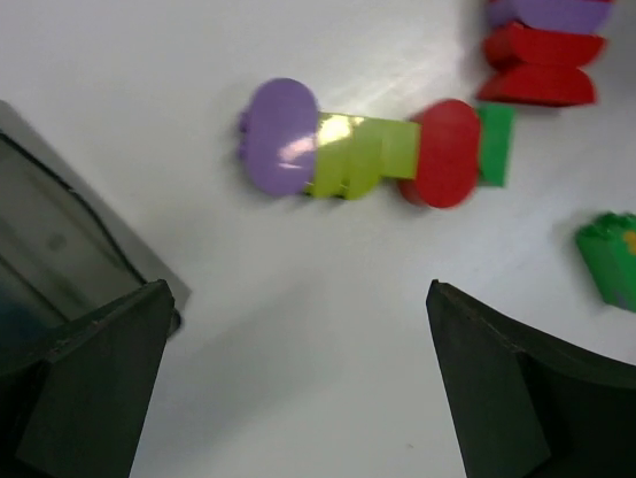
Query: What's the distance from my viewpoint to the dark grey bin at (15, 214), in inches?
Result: 10 in
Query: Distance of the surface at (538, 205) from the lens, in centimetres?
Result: 30 cm
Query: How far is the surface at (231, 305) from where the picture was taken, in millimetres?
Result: 281 mm
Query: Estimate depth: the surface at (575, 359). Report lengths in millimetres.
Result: 81 mm
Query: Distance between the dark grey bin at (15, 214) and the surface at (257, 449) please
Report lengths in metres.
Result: 0.21 m
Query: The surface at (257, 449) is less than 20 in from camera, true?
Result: yep
